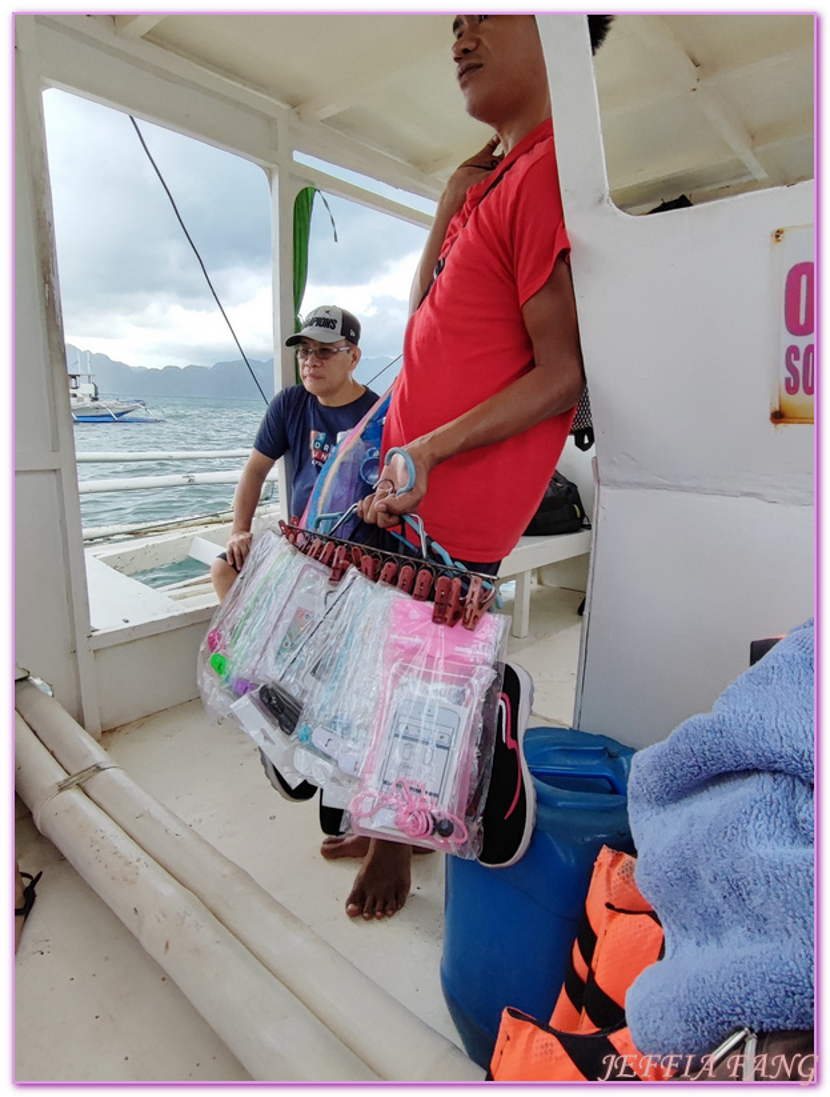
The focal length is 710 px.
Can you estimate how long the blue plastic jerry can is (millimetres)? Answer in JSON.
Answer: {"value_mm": 452}
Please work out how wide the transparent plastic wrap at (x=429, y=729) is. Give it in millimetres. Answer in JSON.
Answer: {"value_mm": 148}
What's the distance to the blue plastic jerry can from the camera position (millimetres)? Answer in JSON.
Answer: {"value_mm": 918}
